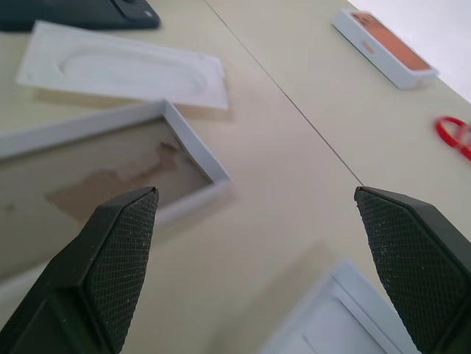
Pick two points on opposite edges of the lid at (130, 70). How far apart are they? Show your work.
Real span ≈ 18.0 cm
Opposite edges: (26, 52), (224, 87)
Span in the image = √((224 − 26)² + (87 − 52)²) = 201 px
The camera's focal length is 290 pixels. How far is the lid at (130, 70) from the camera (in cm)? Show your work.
Distance from the camera = focal length × real span / span in the image = 290 × 18.0 / 201 = 26.0 cm
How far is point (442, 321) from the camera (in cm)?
6.0
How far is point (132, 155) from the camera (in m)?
0.227
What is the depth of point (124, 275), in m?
0.072
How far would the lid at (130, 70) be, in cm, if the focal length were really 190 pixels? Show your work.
Distance from the camera = focal length × real span / span in the image = 190 × 18.0 / 201 = 17.0 cm
